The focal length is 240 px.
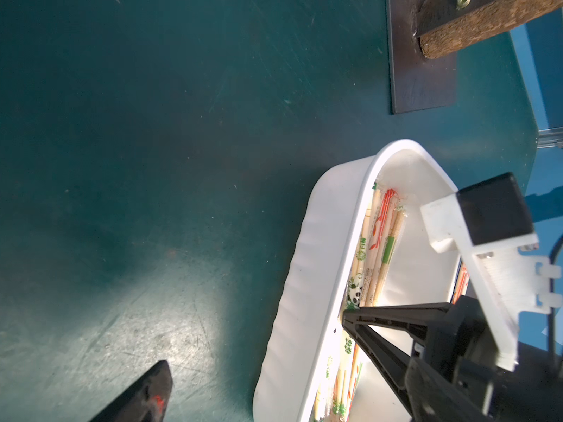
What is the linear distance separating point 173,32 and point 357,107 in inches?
5.79

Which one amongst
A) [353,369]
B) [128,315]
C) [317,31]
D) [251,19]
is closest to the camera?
[128,315]

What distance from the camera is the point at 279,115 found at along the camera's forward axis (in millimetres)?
167

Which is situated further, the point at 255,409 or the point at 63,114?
the point at 255,409

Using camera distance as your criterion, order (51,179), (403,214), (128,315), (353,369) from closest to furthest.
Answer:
(51,179) < (128,315) < (353,369) < (403,214)

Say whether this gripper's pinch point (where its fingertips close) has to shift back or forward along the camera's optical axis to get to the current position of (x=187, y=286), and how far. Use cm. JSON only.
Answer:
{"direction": "forward", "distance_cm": 5.1}

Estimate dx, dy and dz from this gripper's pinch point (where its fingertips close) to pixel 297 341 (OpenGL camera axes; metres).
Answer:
(0.007, -0.023, -0.052)

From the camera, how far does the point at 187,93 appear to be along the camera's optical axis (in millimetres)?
135

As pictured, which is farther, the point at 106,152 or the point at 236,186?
the point at 236,186

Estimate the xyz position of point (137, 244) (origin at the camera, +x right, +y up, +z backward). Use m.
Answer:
(-0.076, -0.017, -0.128)

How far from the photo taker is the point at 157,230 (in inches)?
5.22

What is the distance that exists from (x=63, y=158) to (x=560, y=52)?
0.713 meters

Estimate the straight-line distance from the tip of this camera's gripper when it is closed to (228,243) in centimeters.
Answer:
8.1

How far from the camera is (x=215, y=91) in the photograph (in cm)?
14.3

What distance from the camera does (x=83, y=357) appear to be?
0.120 meters

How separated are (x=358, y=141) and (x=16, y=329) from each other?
9.45 inches

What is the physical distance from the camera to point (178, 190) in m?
0.137

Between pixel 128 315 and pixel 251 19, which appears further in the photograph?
pixel 251 19

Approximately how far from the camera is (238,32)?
14.7 centimetres

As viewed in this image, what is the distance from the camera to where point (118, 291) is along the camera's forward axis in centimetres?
12.5

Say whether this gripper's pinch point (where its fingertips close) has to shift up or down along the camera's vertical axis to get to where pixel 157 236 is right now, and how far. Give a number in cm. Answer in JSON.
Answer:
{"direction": "up", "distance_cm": 4.1}

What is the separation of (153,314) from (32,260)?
0.059 metres

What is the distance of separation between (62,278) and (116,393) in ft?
0.221

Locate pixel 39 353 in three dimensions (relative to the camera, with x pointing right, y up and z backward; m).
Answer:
(-0.112, -0.062, -0.111)

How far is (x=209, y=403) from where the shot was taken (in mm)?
159

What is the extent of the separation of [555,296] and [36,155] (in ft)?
0.840

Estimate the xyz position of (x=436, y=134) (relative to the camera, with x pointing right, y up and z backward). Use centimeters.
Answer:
(19.3, 8.9, -28.8)
